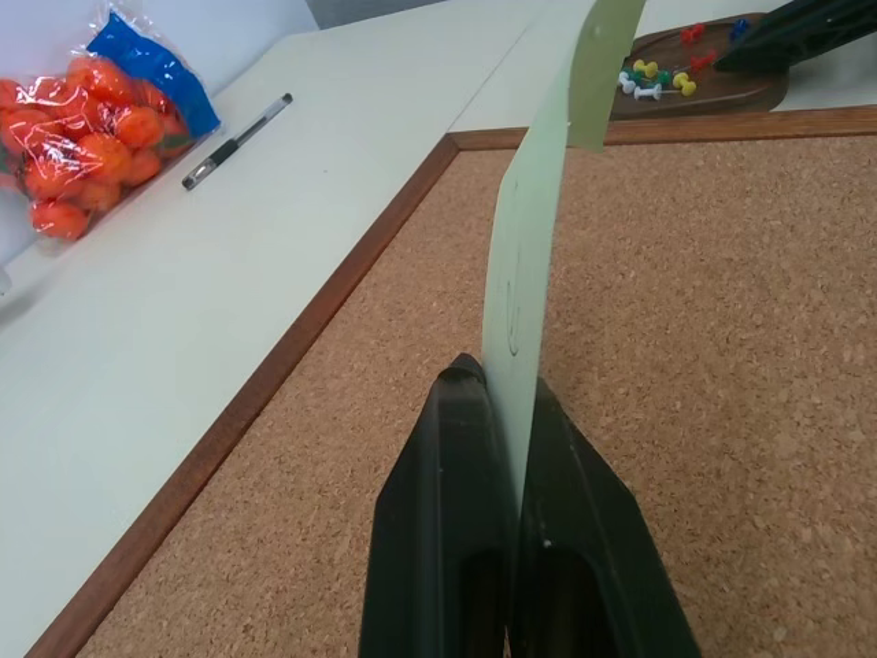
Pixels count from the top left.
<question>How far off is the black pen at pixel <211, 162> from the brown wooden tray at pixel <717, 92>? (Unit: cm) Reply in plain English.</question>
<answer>I'd say 40.6 centimeters.</answer>
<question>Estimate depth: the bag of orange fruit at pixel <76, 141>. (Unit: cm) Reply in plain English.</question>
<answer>About 48.2 centimeters.</answer>
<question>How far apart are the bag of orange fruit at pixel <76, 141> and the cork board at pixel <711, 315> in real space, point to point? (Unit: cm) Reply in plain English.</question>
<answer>roughly 54.2 centimeters</answer>
